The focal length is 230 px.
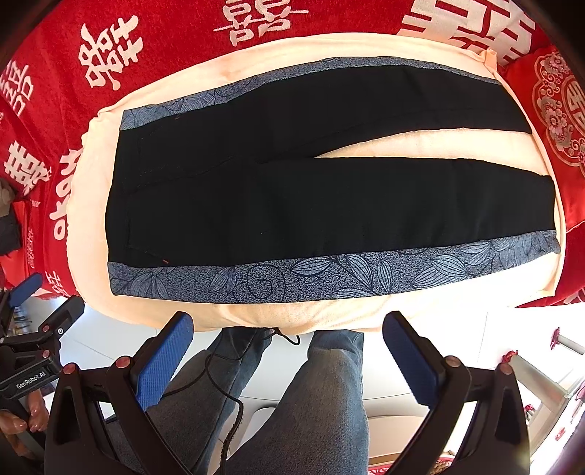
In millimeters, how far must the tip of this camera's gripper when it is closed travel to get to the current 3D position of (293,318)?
198

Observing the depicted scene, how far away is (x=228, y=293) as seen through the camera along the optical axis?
289 mm

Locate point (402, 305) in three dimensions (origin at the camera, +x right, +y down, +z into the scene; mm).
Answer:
(156, 76, 275)

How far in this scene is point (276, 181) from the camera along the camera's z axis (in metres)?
0.268

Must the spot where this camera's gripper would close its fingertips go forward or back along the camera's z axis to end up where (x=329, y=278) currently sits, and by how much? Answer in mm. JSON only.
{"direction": "forward", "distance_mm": 135}

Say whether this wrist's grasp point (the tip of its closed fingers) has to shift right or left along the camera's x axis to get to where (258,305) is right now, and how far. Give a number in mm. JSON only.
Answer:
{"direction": "left", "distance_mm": 46}

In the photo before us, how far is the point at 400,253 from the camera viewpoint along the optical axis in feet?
0.796

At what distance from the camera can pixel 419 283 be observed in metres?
0.244

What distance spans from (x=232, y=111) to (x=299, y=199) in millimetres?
203

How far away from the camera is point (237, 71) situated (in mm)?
311

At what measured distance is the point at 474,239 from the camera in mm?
220

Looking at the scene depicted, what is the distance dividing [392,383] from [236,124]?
1.016 meters

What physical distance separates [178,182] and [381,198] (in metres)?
0.283

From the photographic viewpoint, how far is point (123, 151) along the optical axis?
30.3 centimetres

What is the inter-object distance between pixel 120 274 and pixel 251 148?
0.965 feet

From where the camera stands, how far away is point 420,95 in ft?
0.766

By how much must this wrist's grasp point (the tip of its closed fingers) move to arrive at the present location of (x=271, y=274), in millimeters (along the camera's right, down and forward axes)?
(-23, -6, 150)

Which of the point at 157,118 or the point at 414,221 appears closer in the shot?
the point at 414,221

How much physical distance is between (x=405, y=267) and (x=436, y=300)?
85 mm

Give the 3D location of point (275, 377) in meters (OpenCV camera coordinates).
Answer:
(-0.057, 0.519, 0.810)

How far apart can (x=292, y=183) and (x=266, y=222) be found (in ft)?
0.191

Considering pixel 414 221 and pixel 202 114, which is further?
pixel 202 114

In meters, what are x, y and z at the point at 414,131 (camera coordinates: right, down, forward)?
(0.169, -0.161, 0.238)

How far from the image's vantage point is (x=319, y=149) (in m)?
0.268
